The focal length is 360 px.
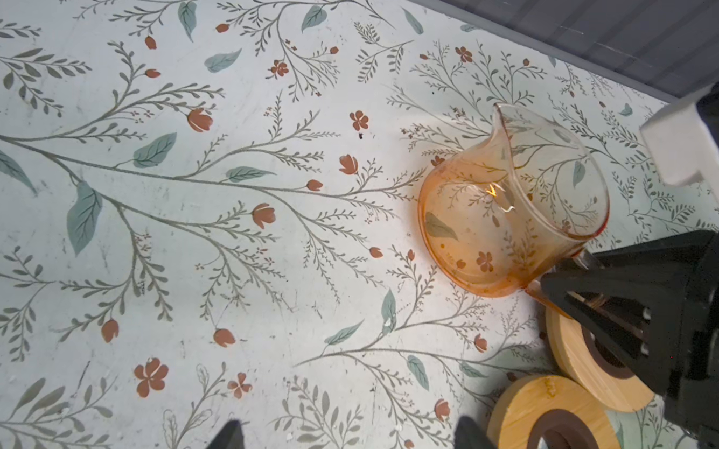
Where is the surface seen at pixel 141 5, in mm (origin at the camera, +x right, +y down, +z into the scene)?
(-153, -144, 253)

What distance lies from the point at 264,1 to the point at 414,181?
18.2 cm

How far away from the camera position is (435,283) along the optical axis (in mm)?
265

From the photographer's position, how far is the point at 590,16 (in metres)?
0.42

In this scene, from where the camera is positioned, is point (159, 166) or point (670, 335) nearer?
point (670, 335)

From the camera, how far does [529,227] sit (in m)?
0.21

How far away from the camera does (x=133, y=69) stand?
9.29 inches

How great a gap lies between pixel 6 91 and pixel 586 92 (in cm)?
50.3

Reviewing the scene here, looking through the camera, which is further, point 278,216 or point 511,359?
point 511,359

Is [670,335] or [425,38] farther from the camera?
[425,38]

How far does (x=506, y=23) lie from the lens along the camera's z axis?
432mm

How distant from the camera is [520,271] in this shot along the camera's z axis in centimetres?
23.1

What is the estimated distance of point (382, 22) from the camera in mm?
334

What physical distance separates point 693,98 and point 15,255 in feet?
1.04

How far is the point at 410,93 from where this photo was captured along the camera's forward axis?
31.8 centimetres

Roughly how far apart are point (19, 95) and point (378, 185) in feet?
0.75

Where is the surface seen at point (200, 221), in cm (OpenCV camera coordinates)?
(-9.8, -0.2, 22.0)
